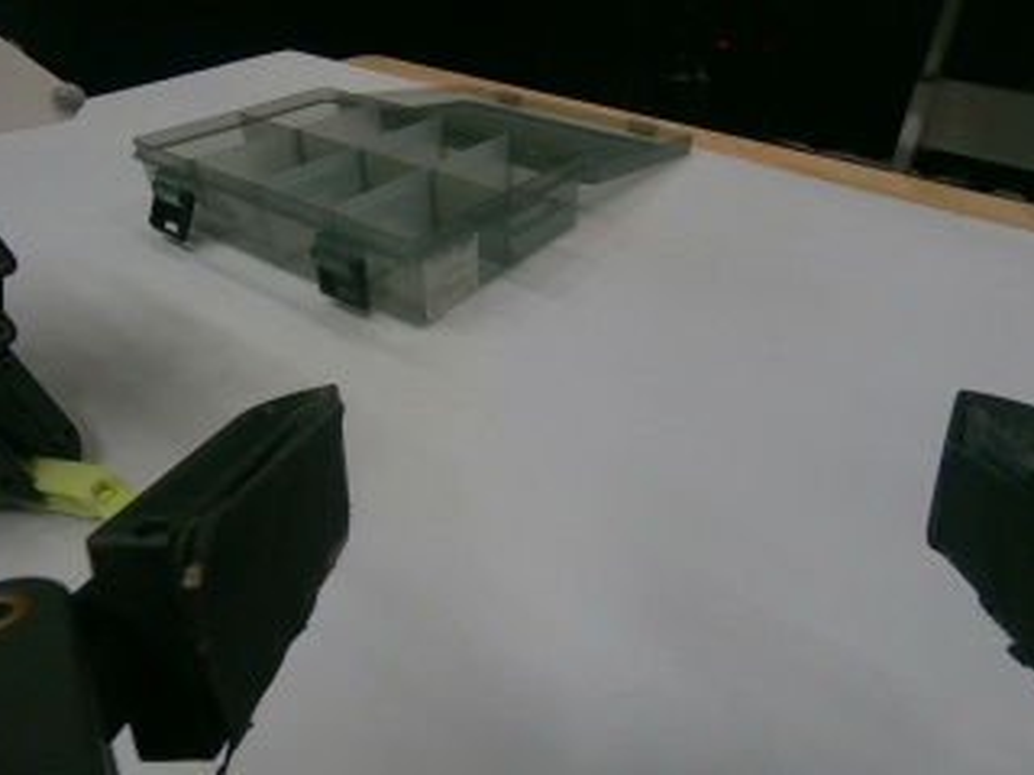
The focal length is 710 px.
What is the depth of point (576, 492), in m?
0.228
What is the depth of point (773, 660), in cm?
18.3
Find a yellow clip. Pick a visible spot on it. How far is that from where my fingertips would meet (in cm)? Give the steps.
Where the fingertips would meet: pixel (623, 427), depth ≈ 11.2 cm
Yellow clip: pixel (82, 489), depth ≈ 20.9 cm
Ahead = object depth - fingertip depth = 20.9 - 11.2 = 9.7 cm
Right of the fingertips ≈ -15.4 cm
Down from the fingertips ≈ 2.4 cm
Straight-line distance = √(ahead² + right² + down²) = √(9.7² + (-15.4)² + 2.4²) = 18.4 cm
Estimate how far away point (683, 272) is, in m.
0.340
